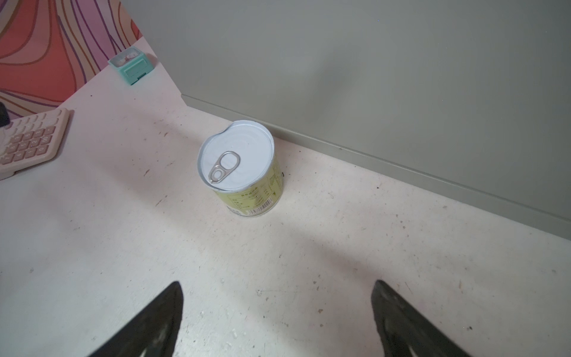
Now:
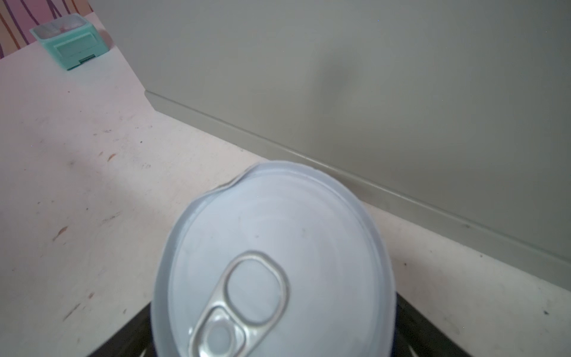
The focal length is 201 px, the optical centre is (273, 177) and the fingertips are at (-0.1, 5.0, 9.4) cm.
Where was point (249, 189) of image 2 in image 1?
[230, 132]
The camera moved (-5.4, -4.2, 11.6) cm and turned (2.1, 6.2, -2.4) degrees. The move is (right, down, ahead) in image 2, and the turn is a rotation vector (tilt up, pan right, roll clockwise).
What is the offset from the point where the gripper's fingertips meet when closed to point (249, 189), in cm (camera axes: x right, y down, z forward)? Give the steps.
In image 1: (230, 132)
Lens distortion: small, but non-square pixels can throw off triangulation
Depth by eye ≈ 8.1 cm
Right of the camera = (x - centre x) × depth / focal length = (249 - 273) × 8.1 / 201 = -1.0 cm
Down from the camera = (y - centre y) × depth / focal length = (189 - 177) × 8.1 / 201 = 0.5 cm
From the fingertips = (right, down, depth) - fingertips = (-1.0, 0.5, 8.1) - (-0.1, 5.0, 9.4) = (-0.9, -4.5, -1.3) cm
Is that point where the fingertips would close? no
